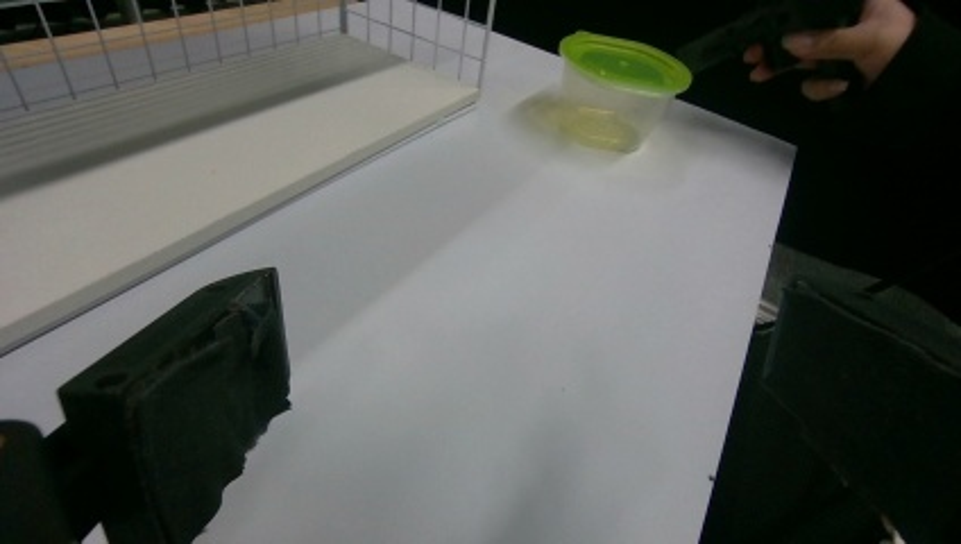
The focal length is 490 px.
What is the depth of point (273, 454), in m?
0.18
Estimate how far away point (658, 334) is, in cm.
25.5
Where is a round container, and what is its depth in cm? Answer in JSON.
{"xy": [622, 85], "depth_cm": 34.8}
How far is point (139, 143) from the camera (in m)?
0.28
